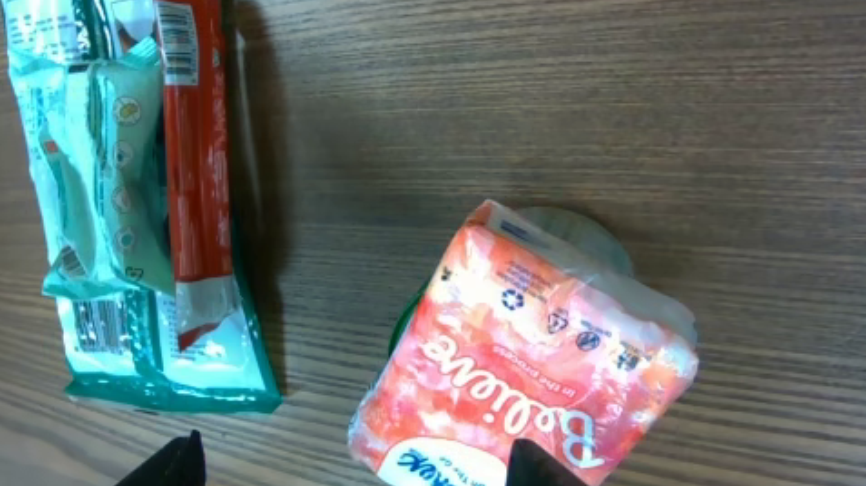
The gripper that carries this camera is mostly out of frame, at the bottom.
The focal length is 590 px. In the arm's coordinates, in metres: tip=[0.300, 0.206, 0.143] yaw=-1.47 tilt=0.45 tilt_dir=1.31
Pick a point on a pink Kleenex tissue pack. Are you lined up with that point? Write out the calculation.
Pink Kleenex tissue pack: at (523, 361)
Where the gripper would land: (434, 357)
Offset right in the picture ≈ 0.019 m
Offset up in the picture ≈ 0.003 m
Picture right, in the arm's axes = (cos(yaw), sin(yaw)) = (cos(-1.47), sin(-1.47)) = (0.101, -0.995)
Picture up, in the arm's axes = (-sin(yaw), cos(yaw)) = (0.995, 0.101)
Move = offset right × picture right + offset up × picture up = 0.019 × (0.101, -0.995) + 0.003 × (0.995, 0.101) = (0.005, -0.019) m
Target = tip + move = (0.300, 0.206) + (0.005, -0.019) = (0.305, 0.187) m
Length of the move = √(0.005² + (-0.019)²) = 0.01965 m
Lined up (within 0.02 m)? 0.01965 < 0.02, so yes
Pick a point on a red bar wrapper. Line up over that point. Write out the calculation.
Red bar wrapper: at (195, 142)
Where the gripper would land: (434, 357)
Offset right in the picture ≈ -0.131 m
Offset up in the picture ≈ 0.036 m
Picture right, in the arm's axes = (cos(yaw), sin(yaw)) = (cos(-1.47), sin(-1.47)) = (0.101, -0.995)
Picture up, in the arm's axes = (-sin(yaw), cos(yaw)) = (0.995, 0.101)
Move = offset right × picture right + offset up × picture up = -0.131 × (0.101, -0.995) + 0.036 × (0.995, 0.101) = (0.023, 0.134) m
Target = tip + move = (0.300, 0.206) + (0.023, 0.134) = (0.323, 0.340) m
Length of the move = √(0.023² + 0.134²) = 0.136 m
Lined up to begin with (within 0.02 m)? 0.136 ≥ 0.02, so no
